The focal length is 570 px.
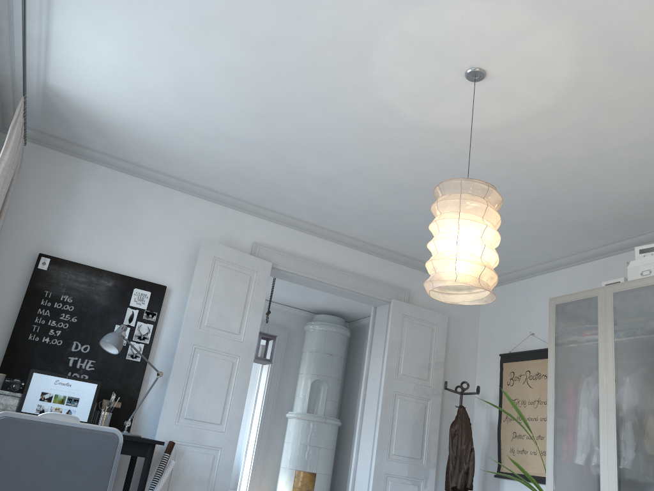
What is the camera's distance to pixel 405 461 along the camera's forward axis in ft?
16.8

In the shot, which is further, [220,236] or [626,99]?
[220,236]

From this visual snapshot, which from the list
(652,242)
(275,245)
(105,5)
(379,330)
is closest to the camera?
(105,5)

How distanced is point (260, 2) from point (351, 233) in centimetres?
283

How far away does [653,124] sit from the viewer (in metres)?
3.17

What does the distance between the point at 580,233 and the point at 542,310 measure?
0.96 meters

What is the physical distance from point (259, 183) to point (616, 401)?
14.2 ft

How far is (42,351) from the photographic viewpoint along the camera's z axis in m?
4.02

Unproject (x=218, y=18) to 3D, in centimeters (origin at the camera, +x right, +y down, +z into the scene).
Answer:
(-55, -121, 290)

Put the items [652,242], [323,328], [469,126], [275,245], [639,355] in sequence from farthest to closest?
1. [323,328]
2. [639,355]
3. [275,245]
4. [652,242]
5. [469,126]

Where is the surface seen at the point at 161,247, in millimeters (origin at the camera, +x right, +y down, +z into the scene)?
(-1359, -72, 4645)

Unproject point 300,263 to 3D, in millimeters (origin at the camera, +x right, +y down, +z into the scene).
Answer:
(-241, 71, 5154)

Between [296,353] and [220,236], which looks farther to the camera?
[296,353]

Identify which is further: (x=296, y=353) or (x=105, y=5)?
(x=296, y=353)

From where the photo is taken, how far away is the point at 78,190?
14.6ft

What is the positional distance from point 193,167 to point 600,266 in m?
3.50

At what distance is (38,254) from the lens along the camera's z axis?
4212mm

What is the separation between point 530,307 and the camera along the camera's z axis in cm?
541

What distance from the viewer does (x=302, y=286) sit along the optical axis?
7.21 metres

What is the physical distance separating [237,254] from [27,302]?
5.29ft

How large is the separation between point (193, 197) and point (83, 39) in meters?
1.82

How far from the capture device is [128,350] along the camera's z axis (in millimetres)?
4284

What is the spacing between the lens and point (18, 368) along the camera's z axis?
12.9 feet
